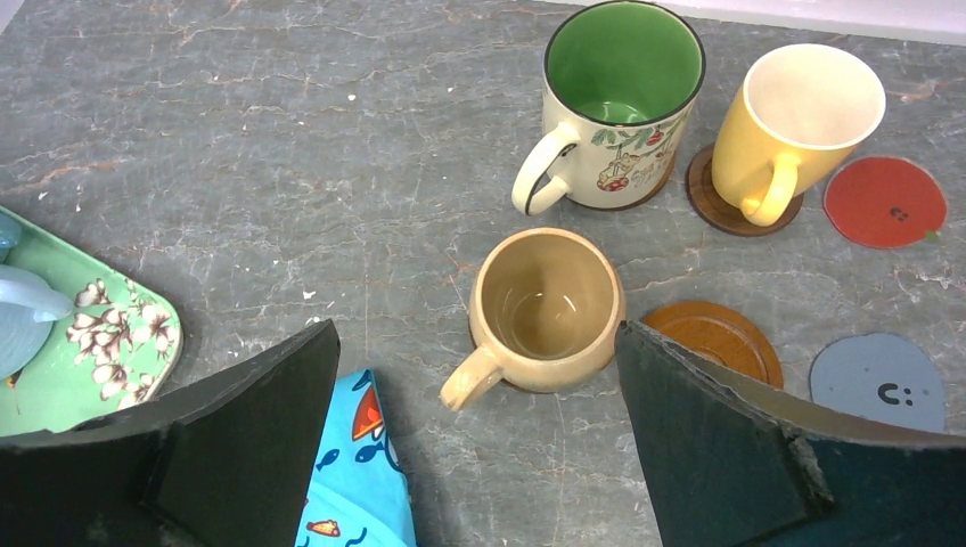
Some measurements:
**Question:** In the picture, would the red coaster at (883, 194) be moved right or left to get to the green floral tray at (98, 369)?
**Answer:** Left.

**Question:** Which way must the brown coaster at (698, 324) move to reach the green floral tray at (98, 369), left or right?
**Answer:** Left.

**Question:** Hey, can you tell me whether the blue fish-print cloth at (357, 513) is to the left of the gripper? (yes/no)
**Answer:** Yes.

